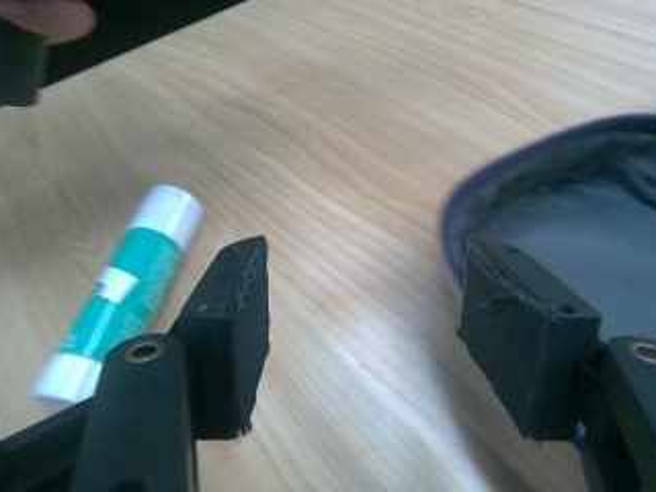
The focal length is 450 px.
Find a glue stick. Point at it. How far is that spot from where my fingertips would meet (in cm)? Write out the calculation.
Where the fingertips would meet: pixel (364, 271), depth ≈ 11.2 cm
Glue stick: pixel (130, 294), depth ≈ 16.2 cm
Ahead = object depth - fingertip depth = 16.2 - 11.2 = 5.0 cm
Right of the fingertips ≈ -8.2 cm
Down from the fingertips ≈ 1.1 cm
Straight-line distance = √(ahead² + right² + down²) = √(5.0² + (-8.2)² + 1.1²) = 9.7 cm
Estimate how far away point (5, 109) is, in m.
0.31
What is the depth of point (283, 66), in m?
0.30
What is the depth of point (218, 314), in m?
0.07
